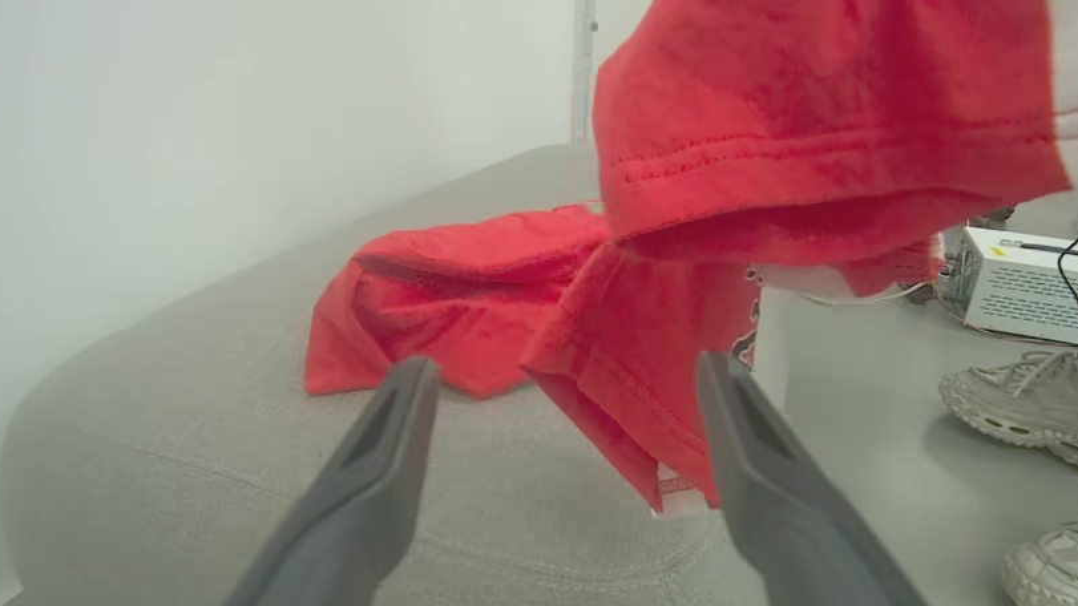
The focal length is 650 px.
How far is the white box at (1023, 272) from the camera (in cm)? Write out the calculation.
Physical size ≈ 19.4 cm
Endpoints: (1013, 333), (1030, 236)
Size in pixels = √((1030 − 1013)² + (333 − 236)²) = 98 px
Depth = focal length × physical size ÷ size in pixels = 650 × 19.4 ÷ 98 = 128.7 cm
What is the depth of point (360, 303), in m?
0.420
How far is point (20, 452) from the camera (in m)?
0.462
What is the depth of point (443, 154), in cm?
125.1
